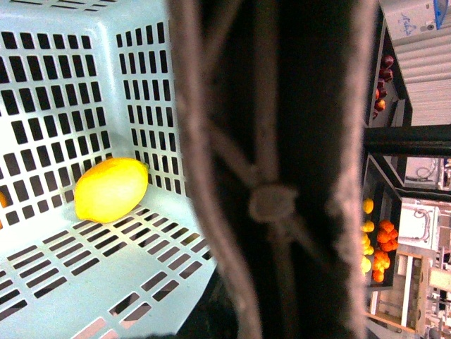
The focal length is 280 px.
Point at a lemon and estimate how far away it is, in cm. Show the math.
Position in the image: (111, 188)
Edge pixels: (74, 190), (146, 190)
Span in pixels = 146 - 74 = 72 px
Real span ≈ 7.4 cm
Depth = focal length · real span / span in pixels = 280 · 7.4 / 72 = 28.8 cm
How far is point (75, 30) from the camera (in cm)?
26.6
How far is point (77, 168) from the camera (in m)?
0.30
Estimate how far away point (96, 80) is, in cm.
29.1
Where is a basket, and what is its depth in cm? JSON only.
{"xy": [106, 70], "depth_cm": 29.4}
